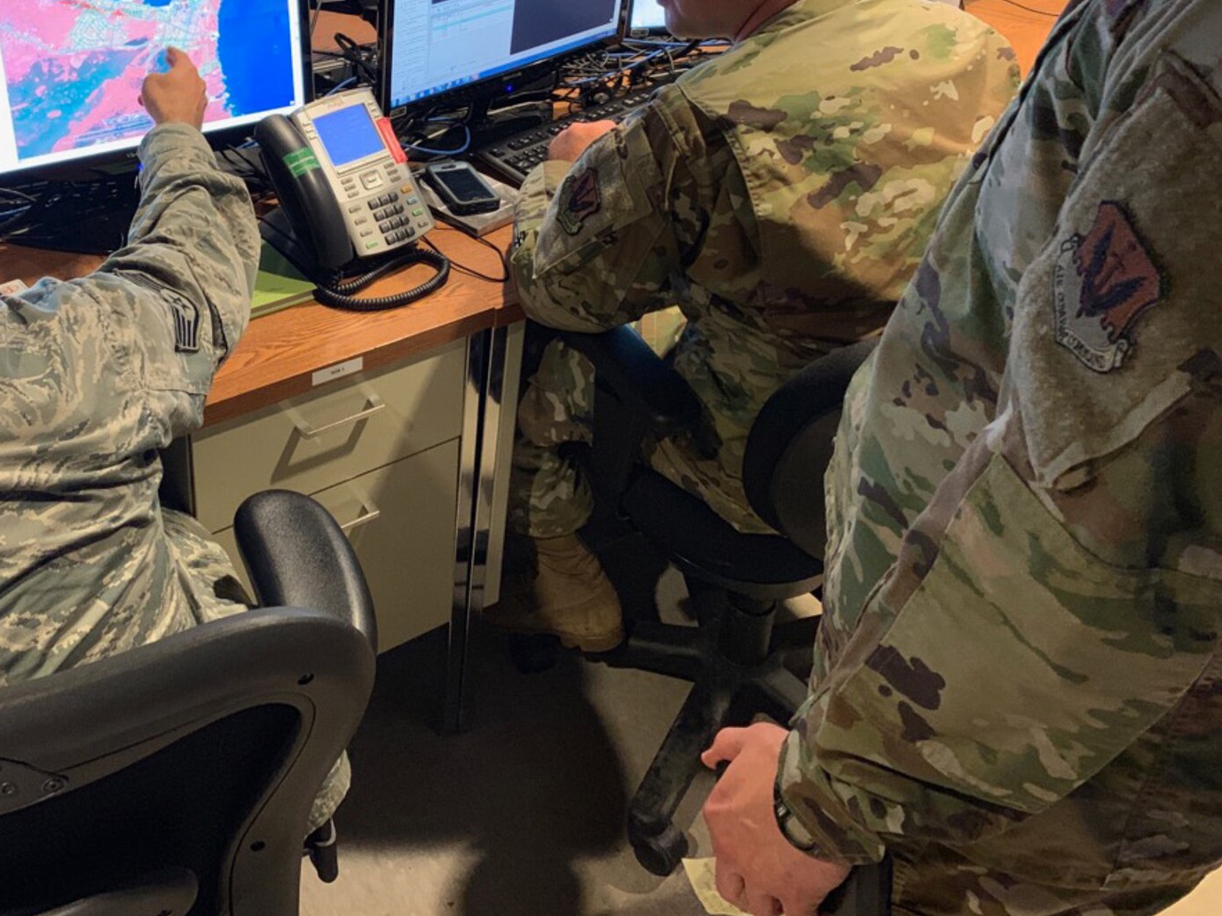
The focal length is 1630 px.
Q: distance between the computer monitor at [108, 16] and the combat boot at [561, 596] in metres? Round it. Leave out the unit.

1.1

